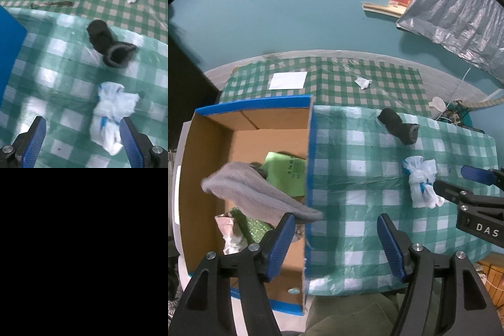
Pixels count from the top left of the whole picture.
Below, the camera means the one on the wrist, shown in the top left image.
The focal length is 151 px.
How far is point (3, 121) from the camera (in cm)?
27.5
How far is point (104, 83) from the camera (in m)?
0.242
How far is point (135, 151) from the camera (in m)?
0.081
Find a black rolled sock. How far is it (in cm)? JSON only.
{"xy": [108, 44], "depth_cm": 23.2}
